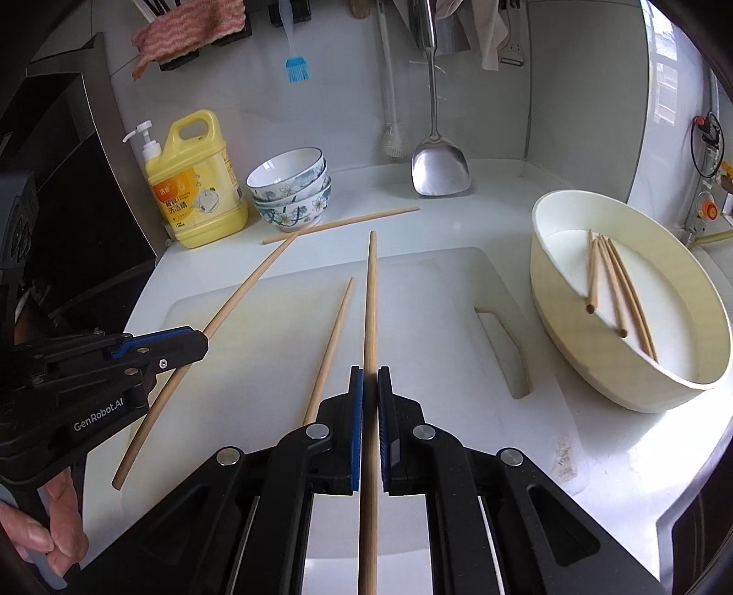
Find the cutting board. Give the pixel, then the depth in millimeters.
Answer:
[435, 321], 243 millimeters

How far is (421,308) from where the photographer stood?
0.255 m

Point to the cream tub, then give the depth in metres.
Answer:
(592, 351), 0.161 metres

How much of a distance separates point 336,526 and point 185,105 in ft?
1.919

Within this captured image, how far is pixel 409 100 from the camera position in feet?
1.202

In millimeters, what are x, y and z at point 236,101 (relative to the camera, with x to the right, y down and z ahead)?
(-214, -341, 326)

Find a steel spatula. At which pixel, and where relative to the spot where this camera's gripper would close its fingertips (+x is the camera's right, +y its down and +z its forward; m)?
(440, 170), offset (0.111, -0.256, 0.258)

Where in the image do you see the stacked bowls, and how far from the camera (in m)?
[293,188], 0.325 m

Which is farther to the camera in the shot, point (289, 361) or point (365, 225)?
point (365, 225)

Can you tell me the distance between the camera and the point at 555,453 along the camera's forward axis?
152 millimetres

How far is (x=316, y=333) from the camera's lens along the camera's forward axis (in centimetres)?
24.7

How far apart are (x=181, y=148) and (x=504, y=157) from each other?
1.906 feet

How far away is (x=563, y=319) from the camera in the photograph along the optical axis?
186mm

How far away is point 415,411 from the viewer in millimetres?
90

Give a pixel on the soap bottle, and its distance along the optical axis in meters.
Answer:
(197, 183), 0.339 meters

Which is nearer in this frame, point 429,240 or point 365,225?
point 429,240

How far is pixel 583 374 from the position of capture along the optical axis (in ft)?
0.598

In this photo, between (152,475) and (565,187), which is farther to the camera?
(565,187)

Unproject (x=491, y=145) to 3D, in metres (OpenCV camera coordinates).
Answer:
(0.241, -0.323, 0.441)

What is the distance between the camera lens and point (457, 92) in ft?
1.183

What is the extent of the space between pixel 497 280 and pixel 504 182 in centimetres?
31.6

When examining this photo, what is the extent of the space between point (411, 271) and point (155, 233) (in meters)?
0.486
